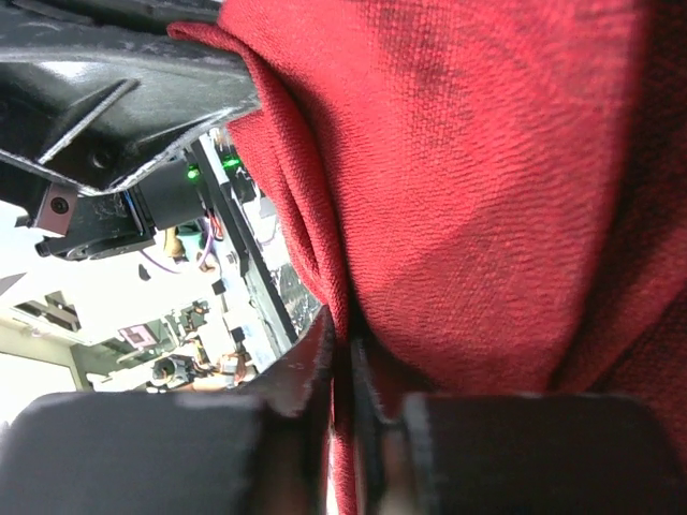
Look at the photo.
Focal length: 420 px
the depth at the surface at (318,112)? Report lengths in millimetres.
97 millimetres, roughly.
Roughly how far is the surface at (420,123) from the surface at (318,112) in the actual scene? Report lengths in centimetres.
Around 3.5 centimetres, point to point.
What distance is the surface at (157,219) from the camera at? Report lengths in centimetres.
About 40.2 centimetres from the camera.
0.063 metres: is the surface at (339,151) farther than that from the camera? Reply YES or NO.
YES.
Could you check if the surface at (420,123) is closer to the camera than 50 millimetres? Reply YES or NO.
NO.
